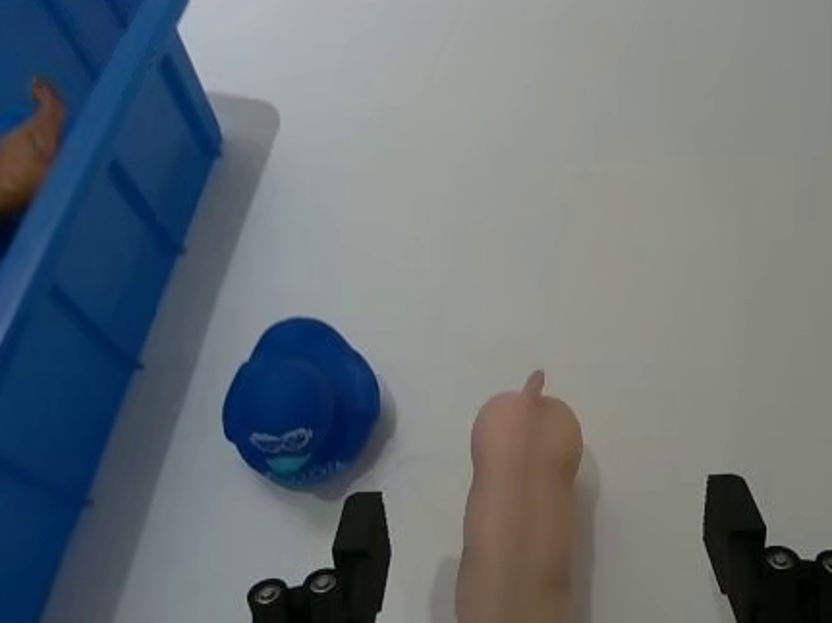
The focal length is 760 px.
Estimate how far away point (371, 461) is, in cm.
23.7
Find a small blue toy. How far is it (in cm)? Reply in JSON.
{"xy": [302, 409], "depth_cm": 20.6}
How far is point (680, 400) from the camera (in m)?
0.246
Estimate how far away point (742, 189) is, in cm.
28.8
